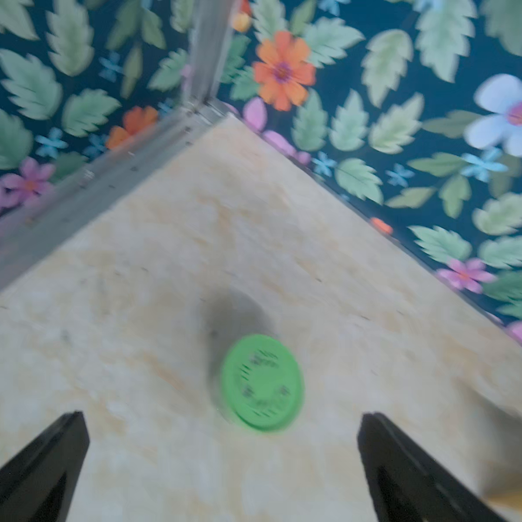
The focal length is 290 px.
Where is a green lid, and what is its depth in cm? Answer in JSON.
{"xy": [262, 382], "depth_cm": 22.8}
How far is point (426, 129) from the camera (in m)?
0.346
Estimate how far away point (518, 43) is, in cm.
26.9
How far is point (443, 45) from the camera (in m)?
0.298
